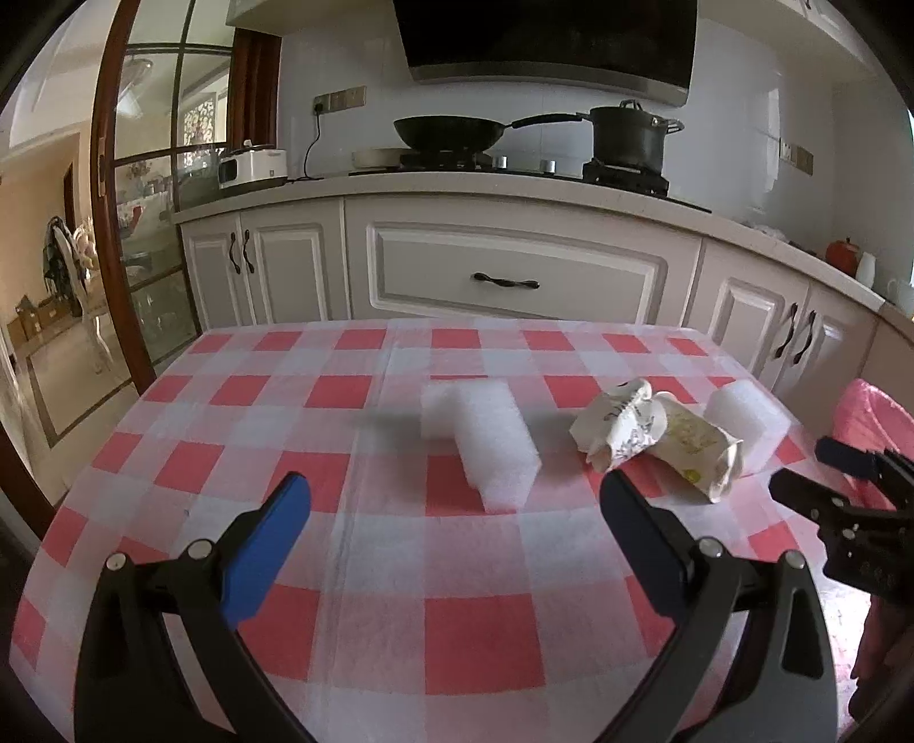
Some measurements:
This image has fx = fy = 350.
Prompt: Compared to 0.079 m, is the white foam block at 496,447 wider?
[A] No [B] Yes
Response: [A]

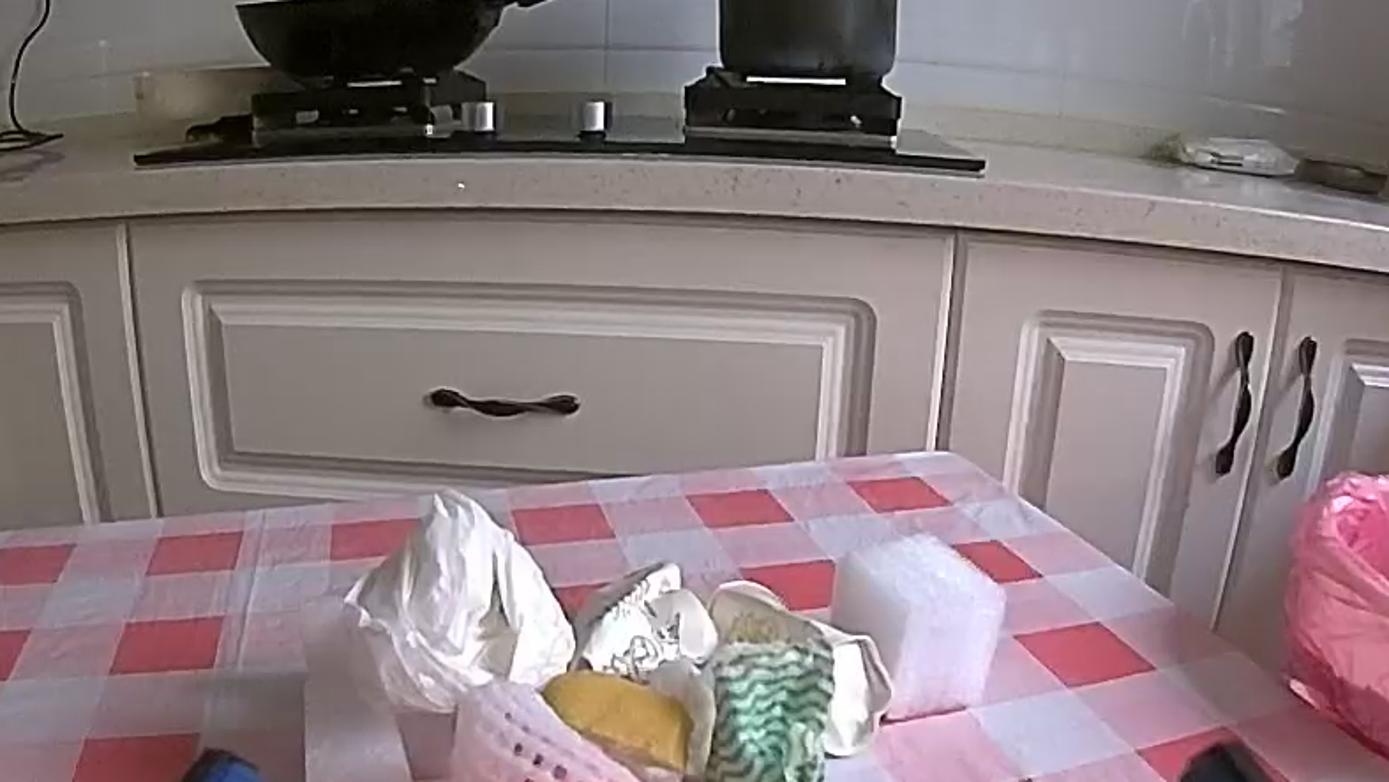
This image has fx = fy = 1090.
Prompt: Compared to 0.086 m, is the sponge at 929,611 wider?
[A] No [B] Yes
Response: [A]

